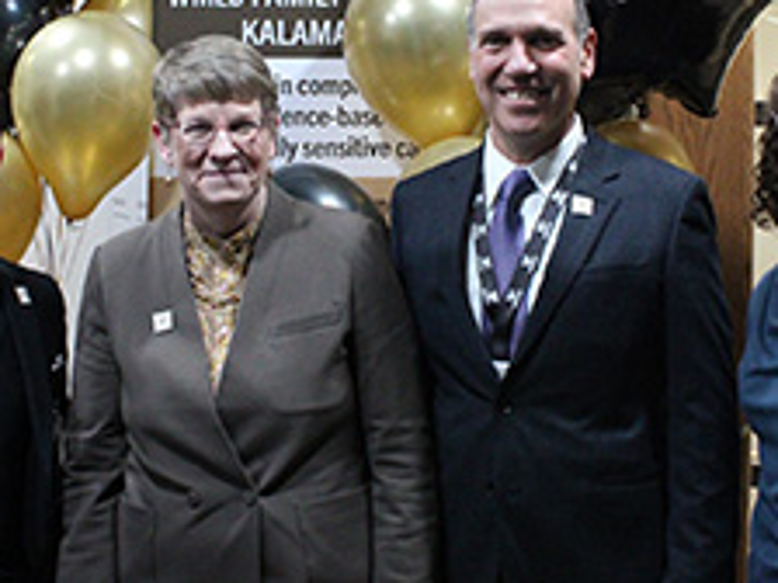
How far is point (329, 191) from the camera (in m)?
1.925
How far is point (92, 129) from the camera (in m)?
2.119
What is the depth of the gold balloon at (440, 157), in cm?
200.2
